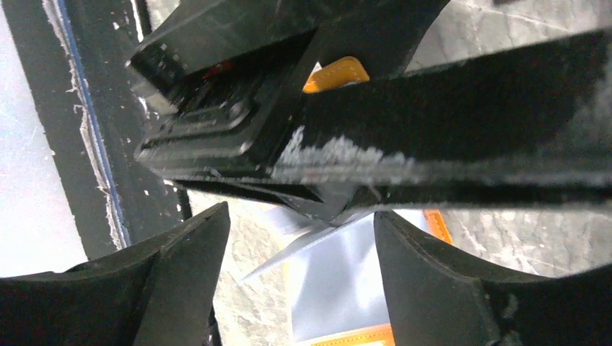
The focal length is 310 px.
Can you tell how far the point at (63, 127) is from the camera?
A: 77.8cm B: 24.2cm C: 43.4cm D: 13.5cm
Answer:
B
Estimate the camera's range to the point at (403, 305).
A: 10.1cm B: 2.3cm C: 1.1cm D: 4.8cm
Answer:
A
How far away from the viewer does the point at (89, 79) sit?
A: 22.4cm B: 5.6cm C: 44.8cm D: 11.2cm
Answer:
A
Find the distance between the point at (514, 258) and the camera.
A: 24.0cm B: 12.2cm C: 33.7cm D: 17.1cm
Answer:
D
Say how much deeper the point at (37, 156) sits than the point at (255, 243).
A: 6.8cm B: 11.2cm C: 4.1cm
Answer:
C
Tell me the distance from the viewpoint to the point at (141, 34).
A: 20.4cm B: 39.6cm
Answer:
A
